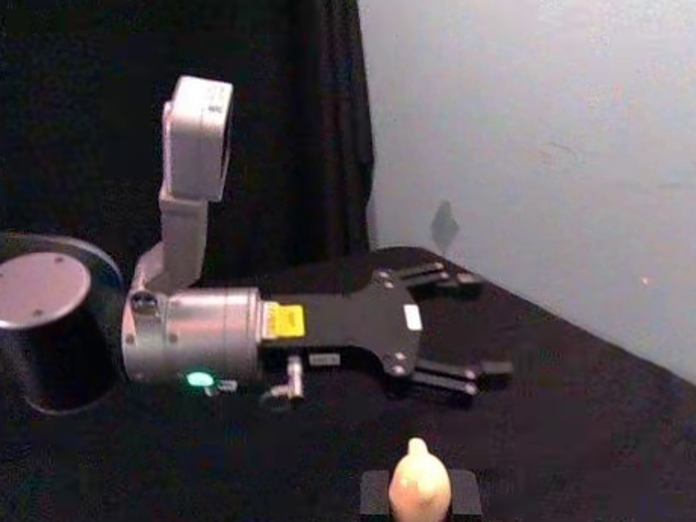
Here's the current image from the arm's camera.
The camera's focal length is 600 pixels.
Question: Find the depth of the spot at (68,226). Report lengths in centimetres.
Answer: It's 87.5 cm away.

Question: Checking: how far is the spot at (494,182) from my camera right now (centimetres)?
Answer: I'd say 70.5 cm.

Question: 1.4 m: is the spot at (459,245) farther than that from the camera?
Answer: no

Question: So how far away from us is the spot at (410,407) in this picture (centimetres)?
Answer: Roughly 50.1 cm.

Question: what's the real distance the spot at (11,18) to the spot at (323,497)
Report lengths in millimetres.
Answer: The distance is about 715 mm.

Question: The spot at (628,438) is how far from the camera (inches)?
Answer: 17.1 in.

